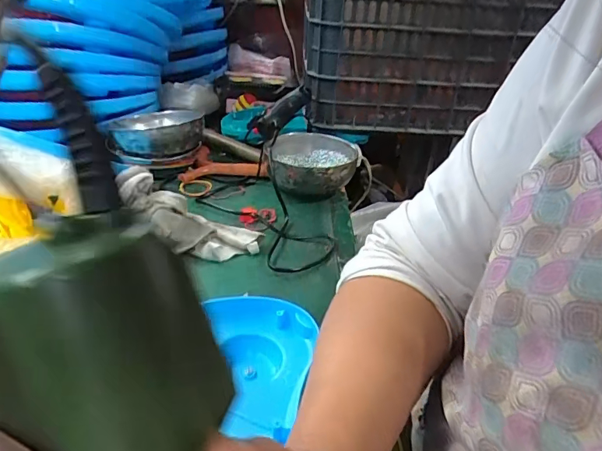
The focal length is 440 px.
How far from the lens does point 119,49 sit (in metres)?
0.662

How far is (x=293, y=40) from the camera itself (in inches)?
42.42

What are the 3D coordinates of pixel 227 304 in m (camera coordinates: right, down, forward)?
(-0.066, 0.071, 0.396)

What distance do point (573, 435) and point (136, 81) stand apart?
718 millimetres

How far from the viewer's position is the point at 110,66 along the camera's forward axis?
664 millimetres

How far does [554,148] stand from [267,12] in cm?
83.3

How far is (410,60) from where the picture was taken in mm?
679

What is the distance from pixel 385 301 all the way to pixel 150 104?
587 mm

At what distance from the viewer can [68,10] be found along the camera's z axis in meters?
0.598

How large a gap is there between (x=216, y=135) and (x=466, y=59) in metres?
0.416

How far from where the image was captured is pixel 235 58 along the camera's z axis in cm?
92.6

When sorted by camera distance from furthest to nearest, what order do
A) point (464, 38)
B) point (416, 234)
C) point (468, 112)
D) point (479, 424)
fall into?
point (468, 112) > point (464, 38) > point (416, 234) > point (479, 424)

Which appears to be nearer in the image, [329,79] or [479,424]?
[479,424]

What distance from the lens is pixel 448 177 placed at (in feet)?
0.966

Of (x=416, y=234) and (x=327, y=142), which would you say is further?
(x=327, y=142)

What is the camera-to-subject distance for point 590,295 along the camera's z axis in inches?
6.81

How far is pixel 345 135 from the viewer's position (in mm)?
769

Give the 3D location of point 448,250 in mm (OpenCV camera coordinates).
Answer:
(97, 16, 291)

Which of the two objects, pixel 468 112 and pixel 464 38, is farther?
pixel 468 112

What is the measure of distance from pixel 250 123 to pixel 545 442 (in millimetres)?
703

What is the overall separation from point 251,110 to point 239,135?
8.8 centimetres

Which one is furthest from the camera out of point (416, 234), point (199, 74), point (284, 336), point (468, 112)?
point (199, 74)

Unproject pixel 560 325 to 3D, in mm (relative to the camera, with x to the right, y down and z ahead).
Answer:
(107, 41, 183)
